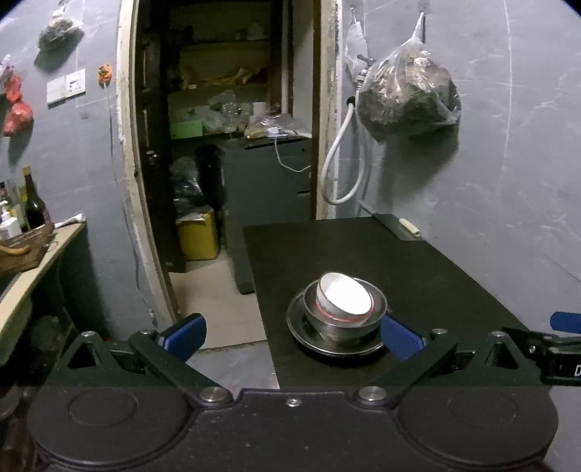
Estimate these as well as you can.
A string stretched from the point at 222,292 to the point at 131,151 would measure 1.08 metres.
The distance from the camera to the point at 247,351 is 1.25 metres.
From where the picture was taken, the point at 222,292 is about 1.64 metres away.
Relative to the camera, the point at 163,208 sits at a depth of 1.61 metres.
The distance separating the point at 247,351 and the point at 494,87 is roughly 1.38 metres.
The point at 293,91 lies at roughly 1.77 metres from the camera.
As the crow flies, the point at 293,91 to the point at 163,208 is 1.24 metres.
